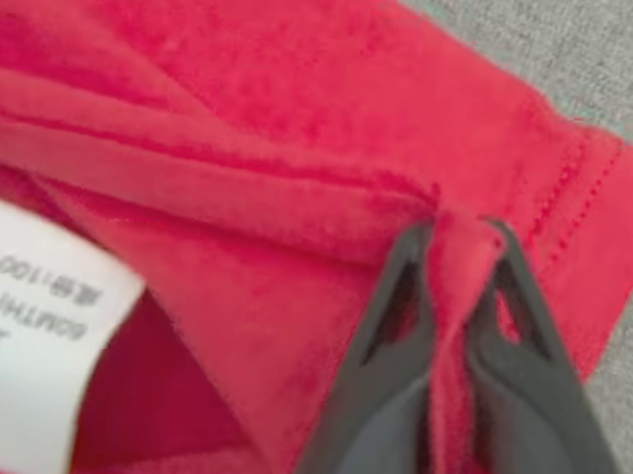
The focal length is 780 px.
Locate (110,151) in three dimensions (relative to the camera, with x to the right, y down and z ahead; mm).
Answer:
(-26, -11, 103)

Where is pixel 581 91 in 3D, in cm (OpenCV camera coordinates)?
(4.9, -2.7, 13.8)

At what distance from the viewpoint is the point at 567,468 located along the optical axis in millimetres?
66

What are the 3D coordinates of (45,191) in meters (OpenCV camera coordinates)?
(-0.035, -0.006, 0.108)

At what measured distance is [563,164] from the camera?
119 millimetres

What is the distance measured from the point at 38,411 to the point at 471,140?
2.73 inches

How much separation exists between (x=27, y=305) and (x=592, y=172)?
0.082 metres

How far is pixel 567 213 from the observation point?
0.116 metres

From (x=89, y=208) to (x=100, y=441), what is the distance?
3.0 cm

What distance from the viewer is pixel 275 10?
12.1cm

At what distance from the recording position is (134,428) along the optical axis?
10.7cm

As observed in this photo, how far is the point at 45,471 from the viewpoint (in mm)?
103

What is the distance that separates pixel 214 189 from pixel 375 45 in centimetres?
3.8

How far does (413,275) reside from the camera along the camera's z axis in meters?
0.090

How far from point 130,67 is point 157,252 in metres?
0.026

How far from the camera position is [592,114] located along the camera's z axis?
138 millimetres

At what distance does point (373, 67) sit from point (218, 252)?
39 millimetres

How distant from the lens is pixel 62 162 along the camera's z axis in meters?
0.105
